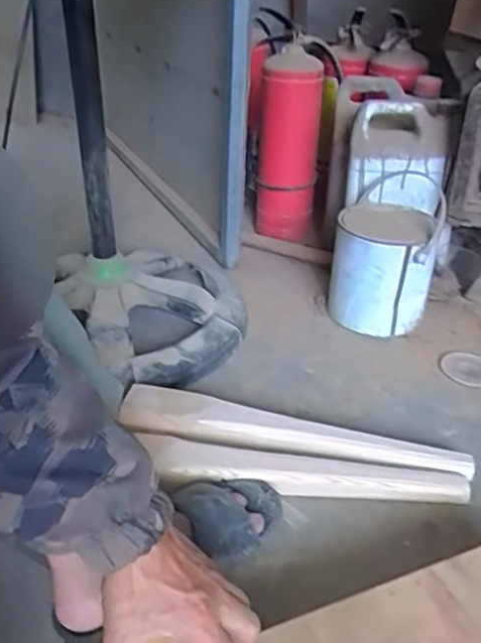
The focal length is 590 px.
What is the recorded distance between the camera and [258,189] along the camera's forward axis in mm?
1324

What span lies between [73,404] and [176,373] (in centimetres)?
47.1

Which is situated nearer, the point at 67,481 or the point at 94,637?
the point at 67,481

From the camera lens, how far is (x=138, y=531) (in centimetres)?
40.9

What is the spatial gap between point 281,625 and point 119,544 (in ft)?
0.655

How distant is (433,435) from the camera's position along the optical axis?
830 mm

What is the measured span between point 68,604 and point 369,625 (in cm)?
27.5

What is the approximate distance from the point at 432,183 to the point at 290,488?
586mm

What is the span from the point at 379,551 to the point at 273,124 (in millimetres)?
888

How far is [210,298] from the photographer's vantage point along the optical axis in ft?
3.356

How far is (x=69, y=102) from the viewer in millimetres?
1922

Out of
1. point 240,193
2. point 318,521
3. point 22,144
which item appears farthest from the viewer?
point 22,144

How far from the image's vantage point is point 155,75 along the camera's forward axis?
4.610 ft

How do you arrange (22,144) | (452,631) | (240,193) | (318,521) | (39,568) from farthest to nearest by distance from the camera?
(22,144) → (240,193) → (318,521) → (39,568) → (452,631)

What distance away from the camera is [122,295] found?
0.975m

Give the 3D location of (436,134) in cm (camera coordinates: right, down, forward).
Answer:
(34.6, -32.9, 103.2)

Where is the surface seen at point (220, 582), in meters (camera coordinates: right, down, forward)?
(-0.015, 0.201, 0.456)

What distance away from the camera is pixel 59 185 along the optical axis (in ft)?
6.897

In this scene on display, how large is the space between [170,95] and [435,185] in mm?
682

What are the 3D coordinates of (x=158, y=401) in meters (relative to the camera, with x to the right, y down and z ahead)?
(-0.112, 0.109, 0.804)

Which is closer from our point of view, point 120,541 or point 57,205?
point 120,541

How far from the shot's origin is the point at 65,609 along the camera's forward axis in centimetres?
55.4
